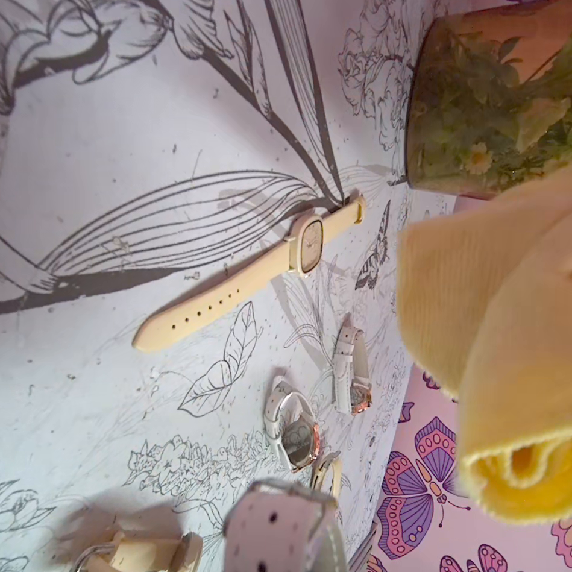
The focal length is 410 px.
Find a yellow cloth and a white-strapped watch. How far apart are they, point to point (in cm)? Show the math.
Yellow cloth: at (544, 314), depth ≈ 11.5 cm
White-strapped watch: at (351, 357), depth ≈ 34.1 cm
Gap in the image plane ≈ 2.5 cm
Depth gap = 34.1 − 11.5 = 22.6 cm
Total distance = √(gap in the image plane² + depth gap²) = √(2.5² + 22.6²) = 22.7 cm
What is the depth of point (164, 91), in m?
0.141
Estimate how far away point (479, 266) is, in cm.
14.1
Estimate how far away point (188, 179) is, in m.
0.160
